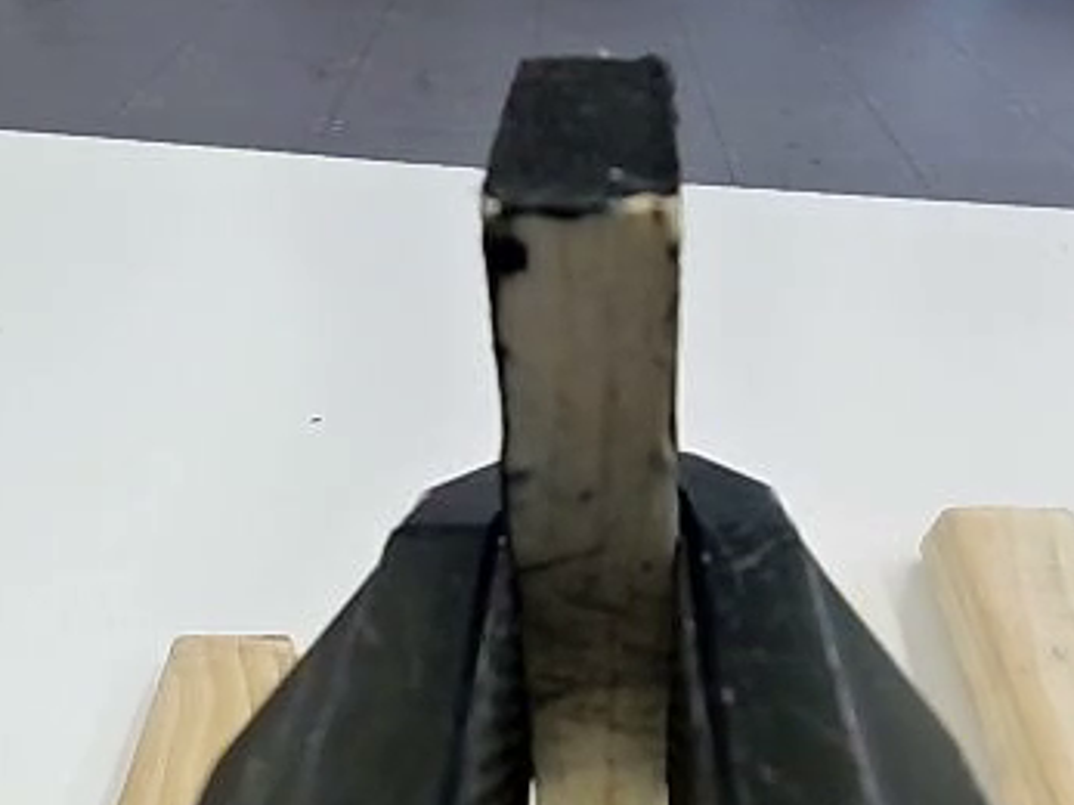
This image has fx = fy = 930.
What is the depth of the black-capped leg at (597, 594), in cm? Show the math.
Real span ≈ 1.2 cm
Edge pixels: (518, 594), (673, 594)
Span in the image = 673 − 518 = 155 px
Distance = focal length × real span / span in the image = 930 × 1.2 / 155 = 7.2 cm
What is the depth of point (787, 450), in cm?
27.0
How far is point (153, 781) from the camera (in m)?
0.164
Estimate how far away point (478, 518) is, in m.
0.077
